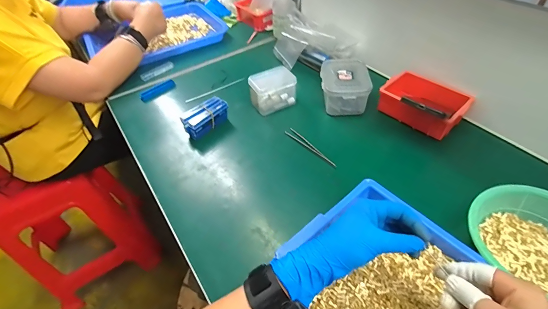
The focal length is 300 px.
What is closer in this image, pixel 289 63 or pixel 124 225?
pixel 289 63

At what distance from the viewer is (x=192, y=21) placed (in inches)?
38.97

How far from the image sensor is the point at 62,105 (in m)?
0.814

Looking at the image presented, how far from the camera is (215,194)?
510 mm

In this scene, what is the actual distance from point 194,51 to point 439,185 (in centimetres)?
69.1

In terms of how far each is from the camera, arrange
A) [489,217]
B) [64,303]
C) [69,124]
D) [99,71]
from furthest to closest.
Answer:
[64,303] > [69,124] > [99,71] > [489,217]

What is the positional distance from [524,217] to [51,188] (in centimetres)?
111.0

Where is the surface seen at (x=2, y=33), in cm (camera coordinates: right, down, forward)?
(-53.3, -23.8, 59.1)

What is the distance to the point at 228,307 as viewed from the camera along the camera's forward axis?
11.75 inches

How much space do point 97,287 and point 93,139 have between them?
0.731 meters

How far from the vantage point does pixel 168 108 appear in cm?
68.2

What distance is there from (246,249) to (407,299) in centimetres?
22.0

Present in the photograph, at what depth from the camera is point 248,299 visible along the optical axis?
0.978 ft

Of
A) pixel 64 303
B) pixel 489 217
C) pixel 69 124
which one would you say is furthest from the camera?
pixel 64 303

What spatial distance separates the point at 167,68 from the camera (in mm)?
802

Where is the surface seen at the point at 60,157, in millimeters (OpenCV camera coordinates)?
(-576, 7, 812)

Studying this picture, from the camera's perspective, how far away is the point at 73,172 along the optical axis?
884mm

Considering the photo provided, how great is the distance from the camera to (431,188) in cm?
56.7

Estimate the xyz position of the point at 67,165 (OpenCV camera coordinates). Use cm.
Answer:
(-57.6, 3.2, 83.9)

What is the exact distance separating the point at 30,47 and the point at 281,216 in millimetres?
625

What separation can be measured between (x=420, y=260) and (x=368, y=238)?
0.492 ft

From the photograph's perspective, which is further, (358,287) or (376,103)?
(376,103)

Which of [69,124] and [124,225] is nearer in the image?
[69,124]
